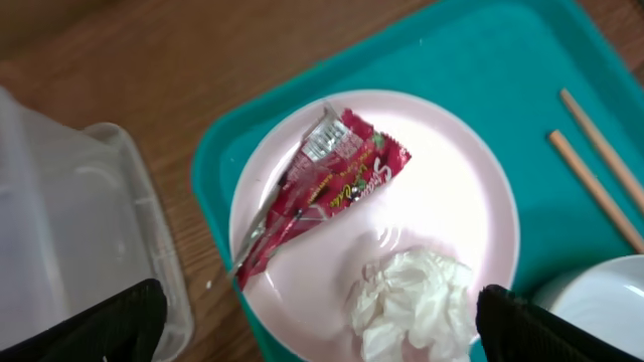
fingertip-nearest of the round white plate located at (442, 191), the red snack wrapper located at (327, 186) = the red snack wrapper
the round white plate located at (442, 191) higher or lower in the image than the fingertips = higher
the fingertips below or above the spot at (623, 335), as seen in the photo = above
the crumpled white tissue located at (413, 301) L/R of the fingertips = right
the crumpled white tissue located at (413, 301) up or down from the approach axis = down
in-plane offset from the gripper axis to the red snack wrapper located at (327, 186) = 3 mm right, 21 mm down
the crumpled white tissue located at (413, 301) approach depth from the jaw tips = 73 mm
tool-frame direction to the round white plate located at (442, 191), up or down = down
